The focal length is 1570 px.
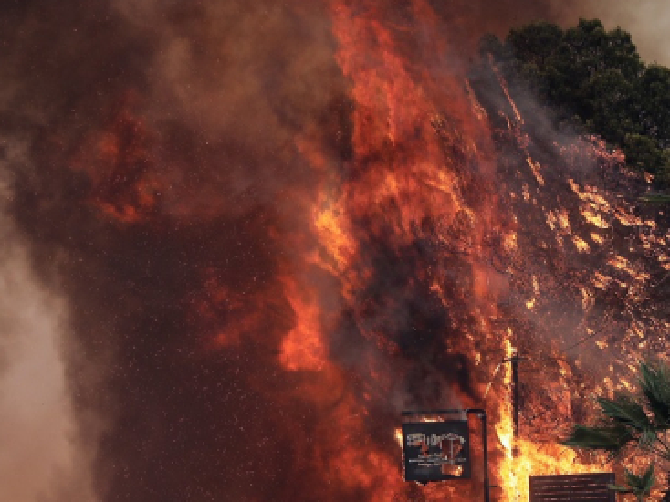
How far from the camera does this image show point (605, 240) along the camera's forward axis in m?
69.2

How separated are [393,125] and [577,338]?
40.9ft

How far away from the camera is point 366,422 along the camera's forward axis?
6851 cm

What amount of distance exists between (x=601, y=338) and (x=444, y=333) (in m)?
6.86

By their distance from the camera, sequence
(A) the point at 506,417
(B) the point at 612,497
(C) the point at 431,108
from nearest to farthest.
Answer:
(B) the point at 612,497 → (A) the point at 506,417 → (C) the point at 431,108

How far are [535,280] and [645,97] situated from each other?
39.0ft

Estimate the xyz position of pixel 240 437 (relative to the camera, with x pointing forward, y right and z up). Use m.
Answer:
(76.11, -4.62, -9.08)

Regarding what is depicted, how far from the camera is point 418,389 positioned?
226 feet

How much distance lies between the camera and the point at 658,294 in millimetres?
68474

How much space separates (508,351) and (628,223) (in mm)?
10227

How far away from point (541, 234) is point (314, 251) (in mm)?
10187

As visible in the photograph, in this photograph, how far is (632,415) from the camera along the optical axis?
115ft

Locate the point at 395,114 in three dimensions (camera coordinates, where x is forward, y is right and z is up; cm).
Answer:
(6986, 268, 608)

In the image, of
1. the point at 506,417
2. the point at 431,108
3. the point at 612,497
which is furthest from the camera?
the point at 431,108

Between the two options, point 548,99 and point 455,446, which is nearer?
point 455,446

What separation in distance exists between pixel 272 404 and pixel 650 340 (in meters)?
17.5

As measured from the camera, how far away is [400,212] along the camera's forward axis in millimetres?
69545

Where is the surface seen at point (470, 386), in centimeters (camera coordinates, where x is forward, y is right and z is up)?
(6729, 581, -581)

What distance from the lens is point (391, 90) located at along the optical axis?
231 feet

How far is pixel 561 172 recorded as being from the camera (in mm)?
71163

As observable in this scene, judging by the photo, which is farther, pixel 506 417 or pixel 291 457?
pixel 291 457

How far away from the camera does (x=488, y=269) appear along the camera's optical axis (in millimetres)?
67566

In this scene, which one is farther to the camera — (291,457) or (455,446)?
(291,457)
